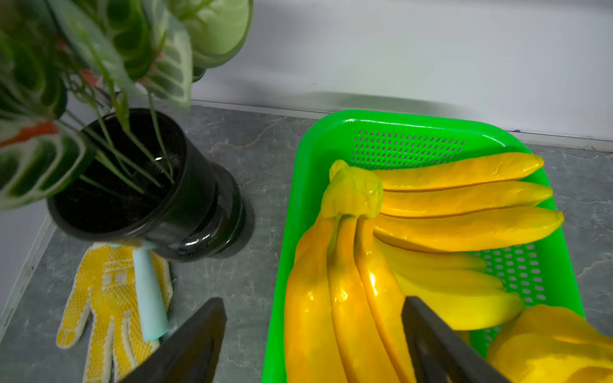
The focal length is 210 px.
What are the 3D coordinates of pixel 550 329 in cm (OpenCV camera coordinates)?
(18.0, 9.8, 16.0)

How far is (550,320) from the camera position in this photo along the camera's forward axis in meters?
0.16

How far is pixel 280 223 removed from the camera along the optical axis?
12.40 inches

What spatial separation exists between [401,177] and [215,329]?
0.869 ft

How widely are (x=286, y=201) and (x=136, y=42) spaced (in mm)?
242

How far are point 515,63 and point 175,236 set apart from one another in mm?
426

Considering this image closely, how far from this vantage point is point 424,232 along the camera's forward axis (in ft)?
0.79

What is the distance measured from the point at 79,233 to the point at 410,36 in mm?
359

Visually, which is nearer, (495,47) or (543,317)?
(543,317)

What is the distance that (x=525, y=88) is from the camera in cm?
30.4

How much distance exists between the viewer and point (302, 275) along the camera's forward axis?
15.0cm

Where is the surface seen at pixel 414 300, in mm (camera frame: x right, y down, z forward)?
(41, 40, 83)

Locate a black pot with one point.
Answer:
[149,199]

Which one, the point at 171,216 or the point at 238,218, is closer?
the point at 171,216

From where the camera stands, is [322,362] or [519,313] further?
[519,313]

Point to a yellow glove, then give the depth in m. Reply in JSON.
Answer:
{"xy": [109, 298], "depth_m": 0.272}

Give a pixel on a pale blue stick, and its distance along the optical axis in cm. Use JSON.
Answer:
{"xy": [149, 291], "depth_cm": 25.9}

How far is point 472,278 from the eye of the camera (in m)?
0.21

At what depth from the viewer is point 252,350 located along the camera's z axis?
0.27 metres

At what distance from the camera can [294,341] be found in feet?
0.46
